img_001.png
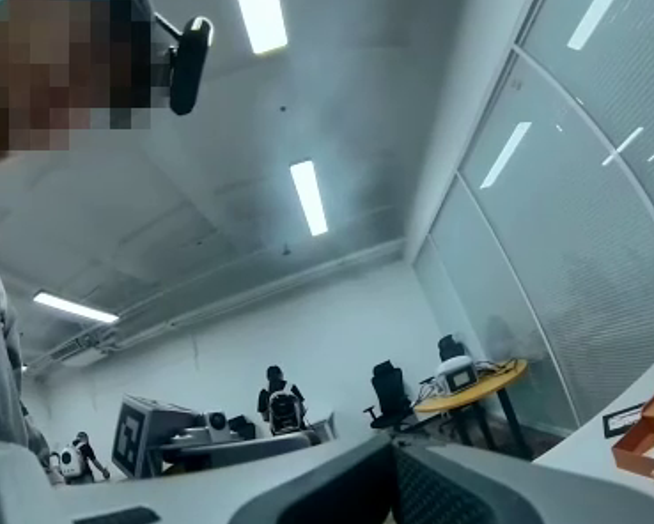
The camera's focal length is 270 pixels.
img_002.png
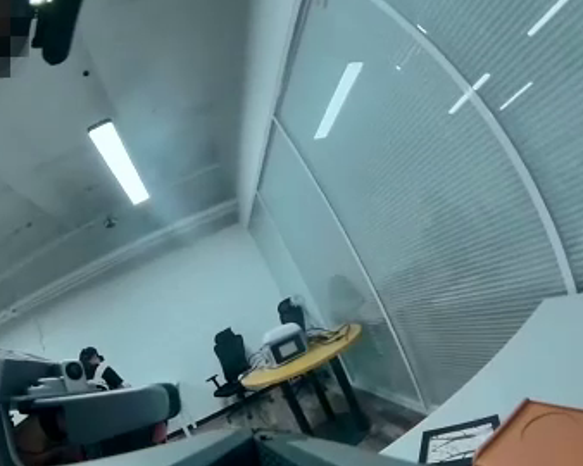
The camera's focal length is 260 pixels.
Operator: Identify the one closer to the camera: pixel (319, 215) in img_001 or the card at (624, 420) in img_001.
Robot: Should be the card at (624, 420) in img_001.
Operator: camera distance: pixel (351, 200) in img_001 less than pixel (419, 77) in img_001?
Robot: No.
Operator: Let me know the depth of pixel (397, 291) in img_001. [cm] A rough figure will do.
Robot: Close to 401 cm.
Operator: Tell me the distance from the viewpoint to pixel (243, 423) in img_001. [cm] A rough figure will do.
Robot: 357 cm or so.
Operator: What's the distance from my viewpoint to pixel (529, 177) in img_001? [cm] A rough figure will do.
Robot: 129 cm from the camera.
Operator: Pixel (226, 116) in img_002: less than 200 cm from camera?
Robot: No.
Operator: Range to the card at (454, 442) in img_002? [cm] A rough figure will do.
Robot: 34 cm or so.
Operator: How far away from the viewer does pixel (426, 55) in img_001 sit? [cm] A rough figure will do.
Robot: Roughly 221 cm.
